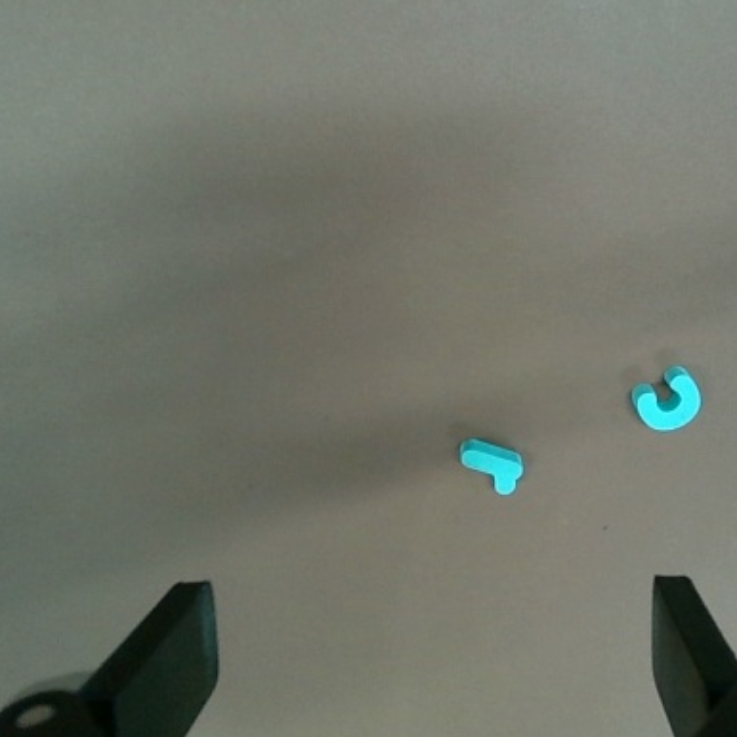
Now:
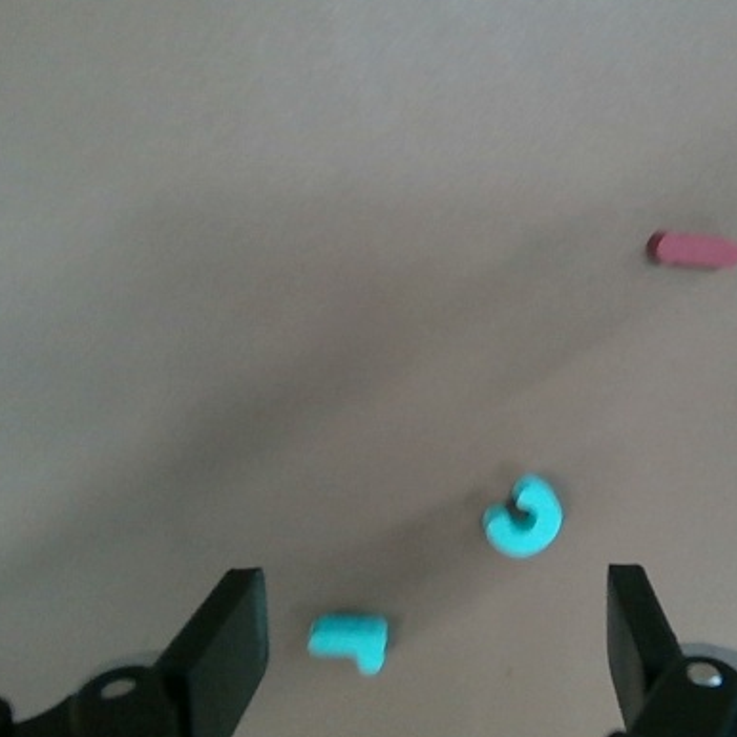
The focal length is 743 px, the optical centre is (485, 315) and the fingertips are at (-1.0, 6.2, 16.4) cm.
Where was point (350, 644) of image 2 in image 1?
[493, 466]
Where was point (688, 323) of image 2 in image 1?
out of view
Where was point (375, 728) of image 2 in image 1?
[487, 542]
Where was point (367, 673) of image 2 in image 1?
[501, 492]
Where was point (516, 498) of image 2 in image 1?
[668, 382]
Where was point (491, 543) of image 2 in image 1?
[637, 413]
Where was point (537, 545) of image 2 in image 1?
[673, 424]
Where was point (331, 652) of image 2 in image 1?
[477, 467]
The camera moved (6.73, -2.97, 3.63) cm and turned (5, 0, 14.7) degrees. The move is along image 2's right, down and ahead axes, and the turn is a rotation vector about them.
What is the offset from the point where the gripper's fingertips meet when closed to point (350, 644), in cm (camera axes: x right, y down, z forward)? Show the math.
In image 1: (493, 466)
Lens distortion: small
With the camera's turn undone = (493, 466) rotated by (-5, 0, -14.7) degrees = (540, 527)
Shift in x = 540 − 350 = 190 px
Pixels from centre = 540 − 485 = 55 px
Depth = (focal length × move right − pixels from centre × move ahead) / shift = (743 × 6.73 − 55 × 3.63) / 190 = (5000.39 − 199.65) / 190 = 4800.74 / 190 = 25.3 cm
Right of the camera = (x − centre x) × depth / focal length = (350 − 485) × 25.3 / 743 = -4.6 cm
Down from the camera = (y − centre y) × depth / focal length = (644 − 315) × 25.3 / 743 = 11.2 cm
Offset = (right, down, depth) − fingertips = (-4.6, 11.2, 25.3) − (-1.0, 6.2, 16.4) = (-3.6, 5.0, 8.9) cm
Between the fingers? no
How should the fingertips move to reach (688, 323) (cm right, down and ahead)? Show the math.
In image 1: out of view, so can't triangulate
Depth ≈ 24.5 cm
Right of the camera = (x − centre x) × depth / focal length = (688 − 485) × 24.5 / 743 = 6.7 cm
Down from the camera = (y − centre y) × depth / focal length = (323 − 315) × 24.5 / 743 = 0.3 cm
Offset = (right, down, depth) − fingertips = (6.7, 0.3, 24.5) − (-1.0, 6.2, 16.4) = (7.7, -5.9, 8.1) cm
Between the fingers? no
